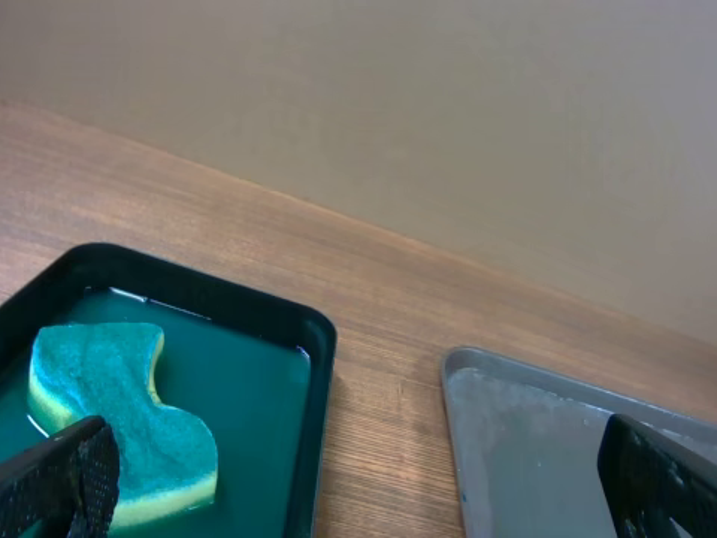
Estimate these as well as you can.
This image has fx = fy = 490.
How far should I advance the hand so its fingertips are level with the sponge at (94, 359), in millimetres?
roughly 137 millimeters
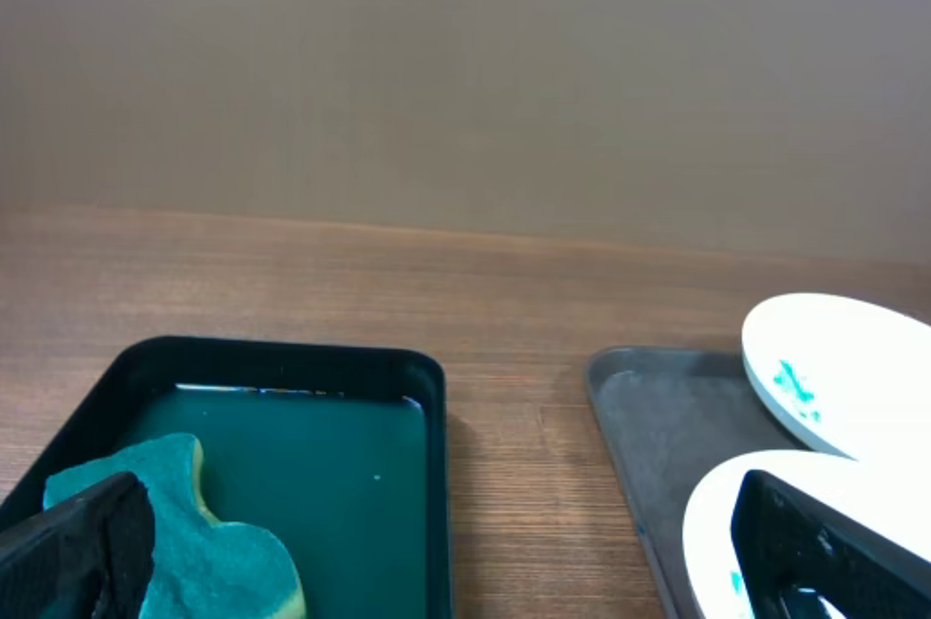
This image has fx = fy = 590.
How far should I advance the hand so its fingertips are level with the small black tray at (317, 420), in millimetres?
roughly 207 millimeters
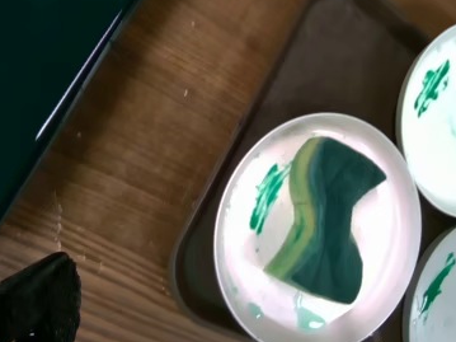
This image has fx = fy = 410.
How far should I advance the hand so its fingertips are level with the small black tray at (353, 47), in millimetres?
roughly 283 millimeters
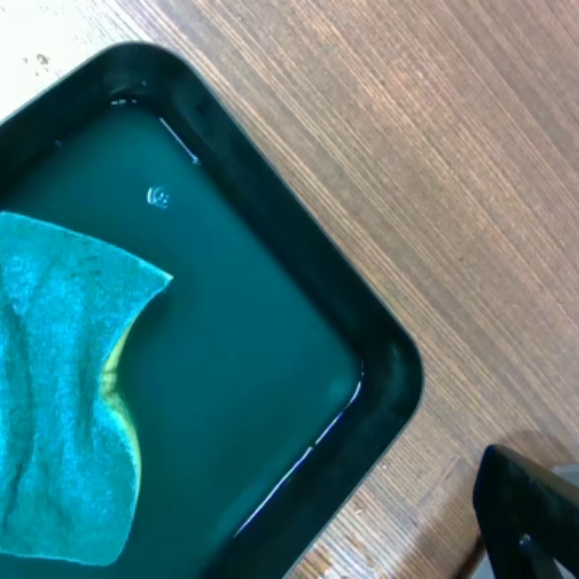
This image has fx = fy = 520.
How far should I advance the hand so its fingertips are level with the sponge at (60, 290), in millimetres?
roughly 92 millimeters
